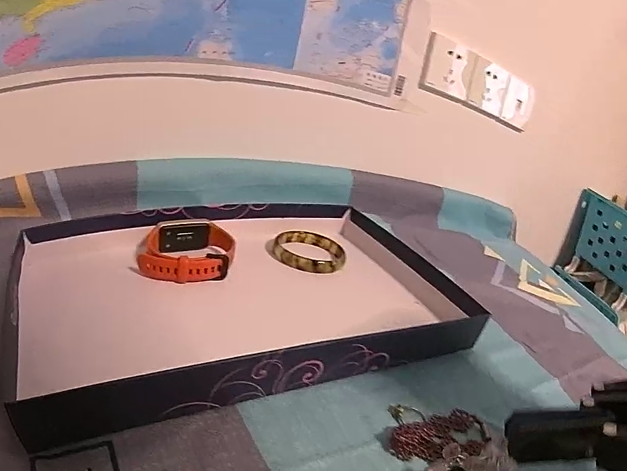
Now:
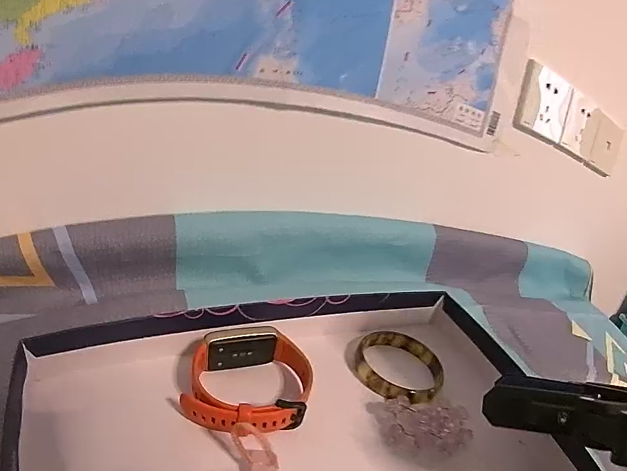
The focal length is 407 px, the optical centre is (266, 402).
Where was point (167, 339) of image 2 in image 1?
[130, 232]
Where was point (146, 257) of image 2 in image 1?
[114, 192]
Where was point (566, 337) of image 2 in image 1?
[478, 255]
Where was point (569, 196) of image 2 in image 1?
[483, 148]
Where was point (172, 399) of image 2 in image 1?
[132, 267]
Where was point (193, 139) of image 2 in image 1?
[151, 104]
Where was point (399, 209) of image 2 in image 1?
[319, 156]
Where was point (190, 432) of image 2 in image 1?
[144, 282]
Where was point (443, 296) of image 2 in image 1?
[350, 210]
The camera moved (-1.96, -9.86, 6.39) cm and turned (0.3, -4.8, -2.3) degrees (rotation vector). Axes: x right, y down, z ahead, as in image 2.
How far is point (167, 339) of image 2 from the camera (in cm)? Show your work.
Same point in image 1: (130, 232)
Lens distortion: too large to triangulate
Depth ≈ 23.1 cm
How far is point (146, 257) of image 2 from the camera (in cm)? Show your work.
Same point in image 1: (114, 192)
Lens distortion: too large to triangulate
Depth ≈ 29.0 cm
